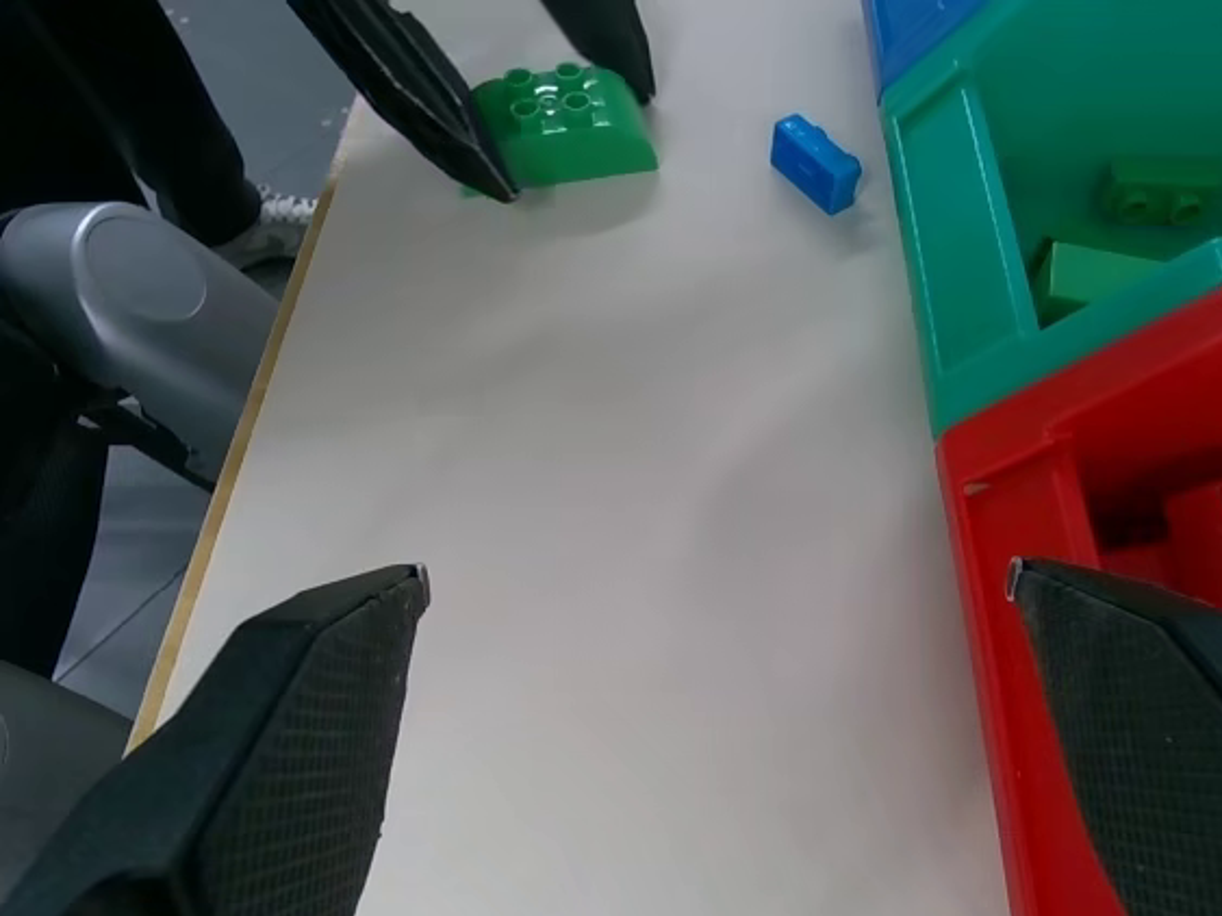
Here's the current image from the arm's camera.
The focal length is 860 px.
Suppose the green brick @ (1077,276) stays put and the green block @ (567,124) is blown away from it. Would the green block @ (567,124) drift to the right in the photo?
A. yes
B. no
Answer: B.
If the green block @ (567,124) were packed so it is in the same image column as the small blue block @ (808,157), would that mean pushing it left?
A. yes
B. no
Answer: B.
Trimming the image upward from its lower edge, which of the green block @ (567,124) or the green brick @ (1077,276) is the last to be trimmed off?
A. the green block
B. the green brick
Answer: A.
Were the green brick @ (1077,276) and the small blue block @ (808,157) swapped, would the camera then see the green brick @ (1077,276) to the left or right of the small blue block @ (808,157)?
A. right
B. left
Answer: B.
If the photo is trimmed a little at a time from the bottom, which of the green block @ (567,124) or the green brick @ (1077,276) gets cut off first?
A. the green brick
B. the green block
Answer: A.
